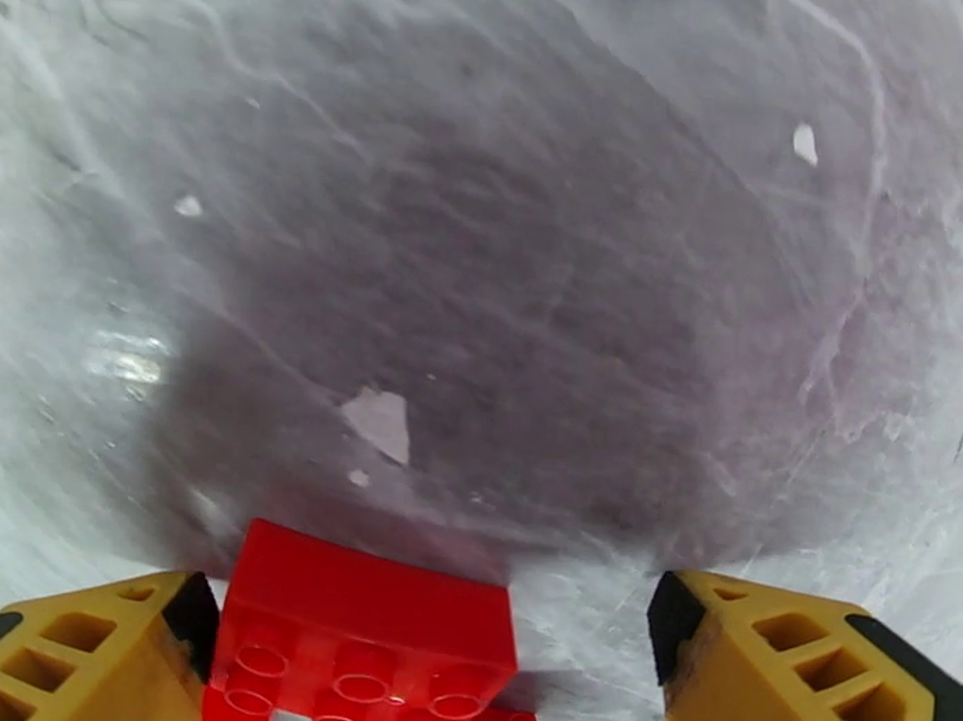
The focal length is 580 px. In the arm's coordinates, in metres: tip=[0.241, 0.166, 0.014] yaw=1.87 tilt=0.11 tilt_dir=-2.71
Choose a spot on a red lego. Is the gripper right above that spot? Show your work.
Red lego: at (353, 642)
Spot straight below the gripper: (440, 608)
Error right in the picture: about -0.013 m
Error up in the picture: about 0.005 m (as if seen from straight overhead; perspective puts the point's pixel below the landing spot)
Picture right, in the arm's axes = (cos(yaw), sin(yaw)) = (cos(1.87), sin(1.87)) = (-0.295, 0.956)
Picture up, in the arm's axes = (-sin(yaw), cos(yaw)) = (-0.956, -0.295)
Move = error right * picture right + error up * picture up = -0.013 * (-0.295, 0.956) + 0.005 * (-0.956, -0.295) = (-0.001, -0.014) m
New position = tip + move = (0.241, 0.166) + (-0.001, -0.014) = (0.240, 0.152) m
Distance to move = sqrt((-0.001)^2 + (-0.014)^2) = 0.014 m
Lined up (within 0.02 m)? 0.014 < 0.02, so yes
